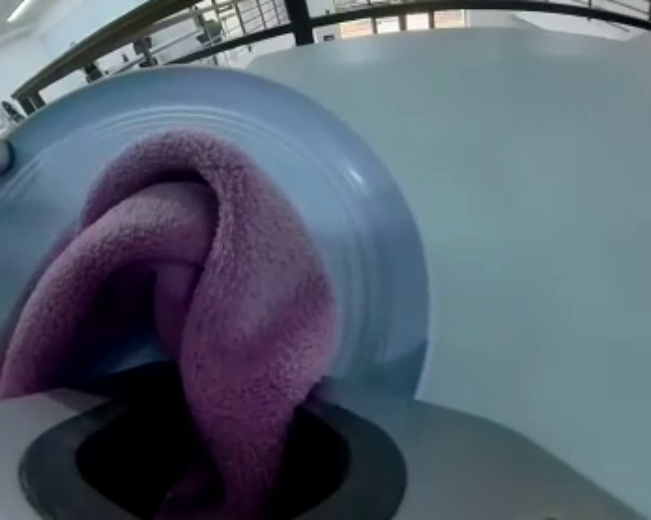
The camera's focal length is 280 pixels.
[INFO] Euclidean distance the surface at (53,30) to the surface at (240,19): 408.0 cm
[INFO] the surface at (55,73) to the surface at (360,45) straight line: 132.8 cm
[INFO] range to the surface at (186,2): 58.2 cm
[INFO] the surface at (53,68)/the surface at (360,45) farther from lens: the surface at (53,68)
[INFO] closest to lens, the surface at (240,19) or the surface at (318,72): the surface at (318,72)
